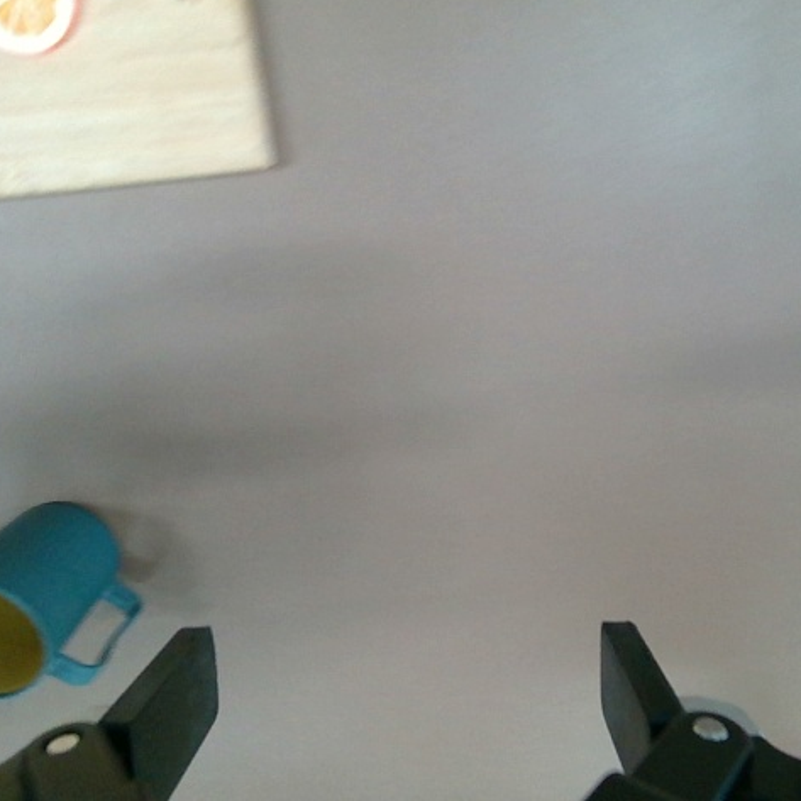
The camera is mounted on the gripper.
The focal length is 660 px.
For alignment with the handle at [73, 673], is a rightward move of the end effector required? No
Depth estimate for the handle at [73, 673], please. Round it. Depth: 44 cm.
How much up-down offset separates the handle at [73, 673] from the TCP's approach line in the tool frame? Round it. 16 cm down relative to the gripper axis.
